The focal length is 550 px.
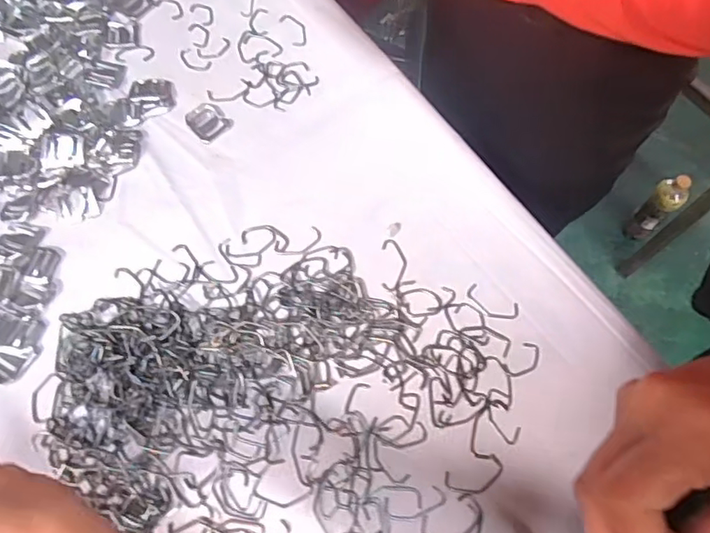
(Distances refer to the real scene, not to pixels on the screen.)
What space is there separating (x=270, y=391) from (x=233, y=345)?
4.4 cm

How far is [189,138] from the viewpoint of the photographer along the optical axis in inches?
19.08

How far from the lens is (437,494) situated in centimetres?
37.2

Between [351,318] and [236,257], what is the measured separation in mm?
107

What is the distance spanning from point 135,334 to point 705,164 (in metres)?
1.420

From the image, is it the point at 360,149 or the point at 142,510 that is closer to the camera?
the point at 142,510

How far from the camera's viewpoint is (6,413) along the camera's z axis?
389 millimetres

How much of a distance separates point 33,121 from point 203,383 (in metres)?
0.281

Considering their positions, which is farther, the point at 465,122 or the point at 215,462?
the point at 465,122

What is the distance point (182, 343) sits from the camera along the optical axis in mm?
401

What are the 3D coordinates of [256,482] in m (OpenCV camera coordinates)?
(-0.067, 0.147, 0.374)

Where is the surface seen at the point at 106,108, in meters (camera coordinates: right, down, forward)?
(-0.224, -0.142, 0.495)

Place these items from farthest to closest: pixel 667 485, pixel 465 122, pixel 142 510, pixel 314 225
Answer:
pixel 465 122 → pixel 314 225 → pixel 142 510 → pixel 667 485

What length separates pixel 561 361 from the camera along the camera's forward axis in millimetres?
408

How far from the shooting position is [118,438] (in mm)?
383

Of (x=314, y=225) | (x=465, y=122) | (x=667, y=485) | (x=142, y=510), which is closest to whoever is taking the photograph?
(x=667, y=485)

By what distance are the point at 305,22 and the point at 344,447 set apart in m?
0.399

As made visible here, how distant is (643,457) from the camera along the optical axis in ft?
0.640

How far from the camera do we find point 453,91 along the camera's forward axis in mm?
552

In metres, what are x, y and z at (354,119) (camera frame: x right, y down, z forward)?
(0.000, -0.133, 0.499)

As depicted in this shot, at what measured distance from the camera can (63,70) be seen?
50.4 centimetres

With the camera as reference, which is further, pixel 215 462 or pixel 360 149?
pixel 360 149

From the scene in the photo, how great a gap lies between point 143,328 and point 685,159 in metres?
1.406
